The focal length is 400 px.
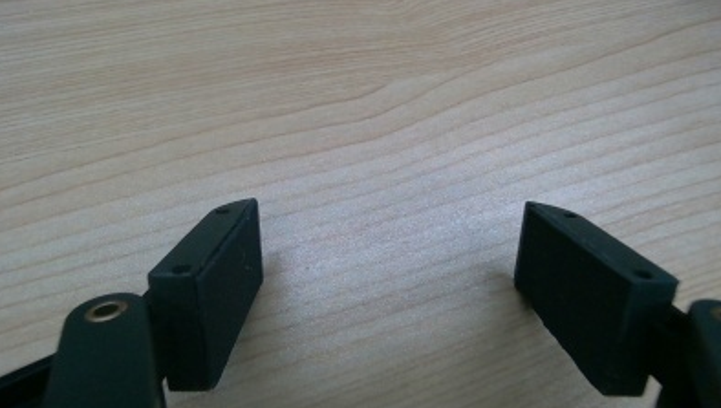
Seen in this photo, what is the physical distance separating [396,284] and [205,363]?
0.055m

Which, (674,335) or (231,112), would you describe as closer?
(674,335)

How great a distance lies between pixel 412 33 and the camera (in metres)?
0.155

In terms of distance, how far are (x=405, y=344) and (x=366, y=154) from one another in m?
0.059

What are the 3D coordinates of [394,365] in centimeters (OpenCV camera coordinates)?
(0.8, 4.0, 9.7)

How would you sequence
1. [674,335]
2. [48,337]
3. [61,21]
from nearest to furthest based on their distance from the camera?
[674,335] < [48,337] < [61,21]

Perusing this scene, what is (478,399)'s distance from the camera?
94mm

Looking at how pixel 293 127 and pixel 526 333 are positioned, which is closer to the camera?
pixel 526 333

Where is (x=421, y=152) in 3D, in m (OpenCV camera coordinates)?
(0.020, -0.016, 0.128)

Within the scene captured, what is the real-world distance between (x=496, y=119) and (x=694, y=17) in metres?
0.106

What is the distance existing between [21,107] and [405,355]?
15.1cm

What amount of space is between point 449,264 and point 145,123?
108mm

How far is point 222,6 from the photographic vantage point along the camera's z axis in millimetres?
161

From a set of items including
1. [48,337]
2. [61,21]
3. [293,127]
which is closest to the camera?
[48,337]

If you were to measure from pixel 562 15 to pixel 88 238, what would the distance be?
0.190m

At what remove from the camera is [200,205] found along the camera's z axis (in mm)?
116

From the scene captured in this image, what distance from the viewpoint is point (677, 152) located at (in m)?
0.131

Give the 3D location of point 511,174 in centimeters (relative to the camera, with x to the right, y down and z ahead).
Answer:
(4.7, -0.9, 12.5)

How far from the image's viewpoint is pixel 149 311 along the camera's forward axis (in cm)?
6.2

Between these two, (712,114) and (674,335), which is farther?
(712,114)

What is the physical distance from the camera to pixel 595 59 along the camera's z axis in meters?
0.151

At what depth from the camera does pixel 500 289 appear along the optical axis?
10.7 cm

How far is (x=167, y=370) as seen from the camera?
65mm
